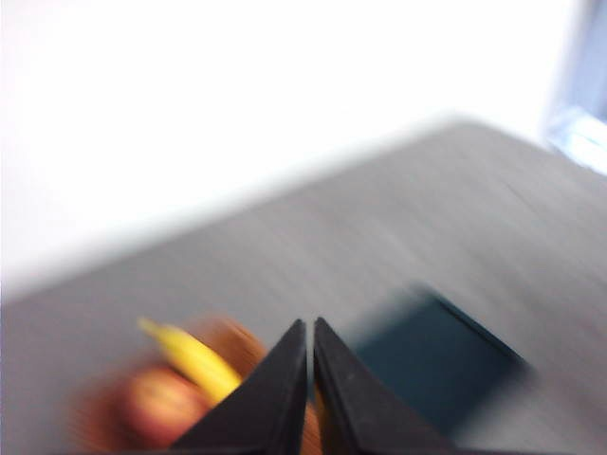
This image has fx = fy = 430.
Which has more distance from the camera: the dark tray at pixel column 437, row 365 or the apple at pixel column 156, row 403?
dark tray
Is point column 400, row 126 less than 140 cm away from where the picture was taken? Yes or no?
yes
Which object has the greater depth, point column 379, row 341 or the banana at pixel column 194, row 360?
point column 379, row 341
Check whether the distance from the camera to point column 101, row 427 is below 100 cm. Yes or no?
yes
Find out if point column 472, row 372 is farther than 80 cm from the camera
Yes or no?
no
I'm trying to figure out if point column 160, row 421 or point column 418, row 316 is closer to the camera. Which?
point column 160, row 421
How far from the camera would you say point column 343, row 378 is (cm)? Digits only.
8.7
